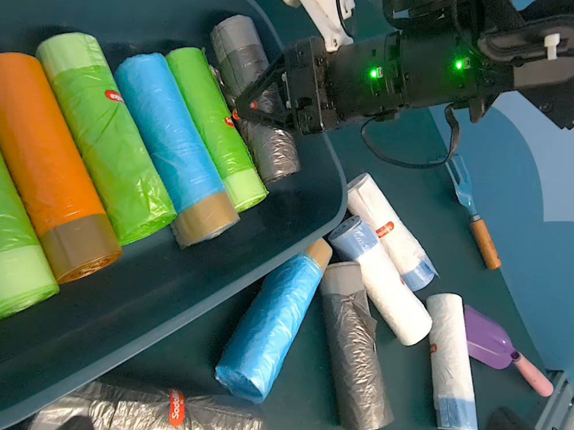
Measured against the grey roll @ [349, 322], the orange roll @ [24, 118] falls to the left in the image.
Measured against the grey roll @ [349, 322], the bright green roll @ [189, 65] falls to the left in the image.
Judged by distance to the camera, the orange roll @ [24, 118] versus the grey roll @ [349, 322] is closer.
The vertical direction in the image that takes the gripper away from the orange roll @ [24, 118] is down.
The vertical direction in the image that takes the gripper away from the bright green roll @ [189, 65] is down.
